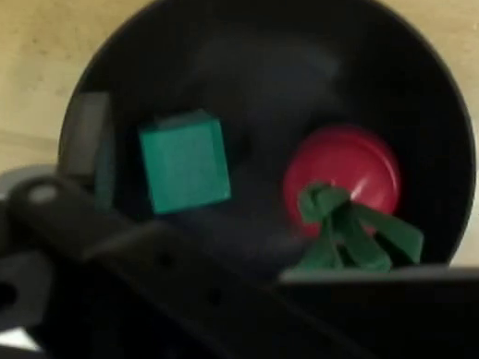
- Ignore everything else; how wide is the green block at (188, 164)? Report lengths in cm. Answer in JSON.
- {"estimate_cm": 3.9}
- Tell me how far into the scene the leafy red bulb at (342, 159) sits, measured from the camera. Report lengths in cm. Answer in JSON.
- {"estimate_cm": 29.6}
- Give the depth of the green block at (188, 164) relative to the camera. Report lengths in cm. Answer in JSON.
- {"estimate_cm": 31.6}
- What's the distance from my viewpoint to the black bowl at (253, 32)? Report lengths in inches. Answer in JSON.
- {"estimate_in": 12.8}
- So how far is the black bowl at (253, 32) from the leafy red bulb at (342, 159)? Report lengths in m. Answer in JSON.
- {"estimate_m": 0.075}
